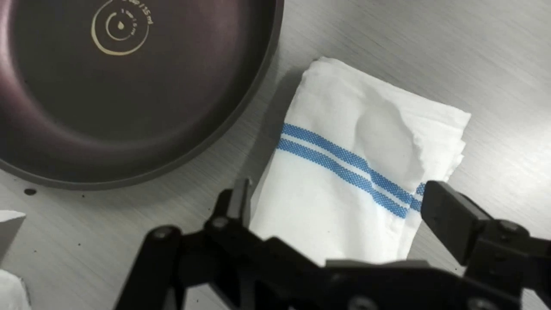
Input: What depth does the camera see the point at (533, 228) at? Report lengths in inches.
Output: 11.2
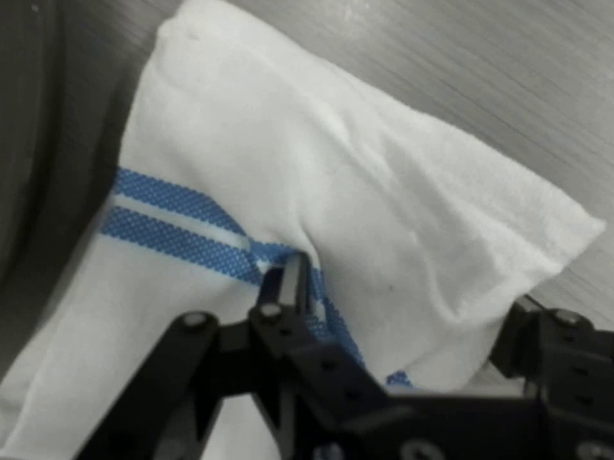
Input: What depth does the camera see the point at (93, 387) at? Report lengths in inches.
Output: 6.3
